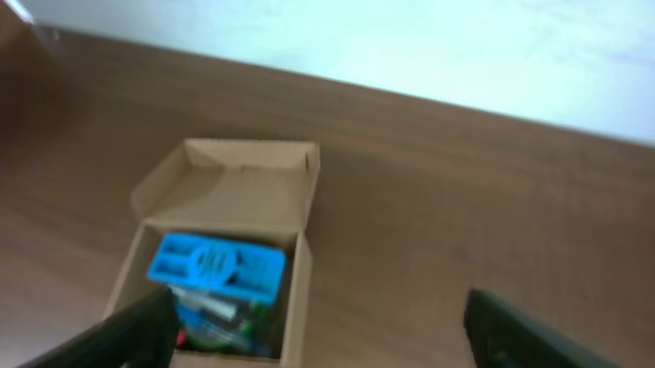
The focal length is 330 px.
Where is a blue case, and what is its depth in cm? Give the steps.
Location: (232, 269)
Edge pixels: (157, 252), (281, 278)
Apparent span = sqrt((281 - 157)**2 + (278 - 252)**2) = 127 px
Physical span ~ 14.3 cm
Depth = focal length * physical span / apparent span = 330 * 14.3 / 127 = 37.2 cm
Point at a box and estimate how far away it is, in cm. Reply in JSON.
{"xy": [228, 188], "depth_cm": 43.8}
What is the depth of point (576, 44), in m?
0.433
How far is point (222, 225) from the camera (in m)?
0.378
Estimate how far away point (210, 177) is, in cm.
46.3
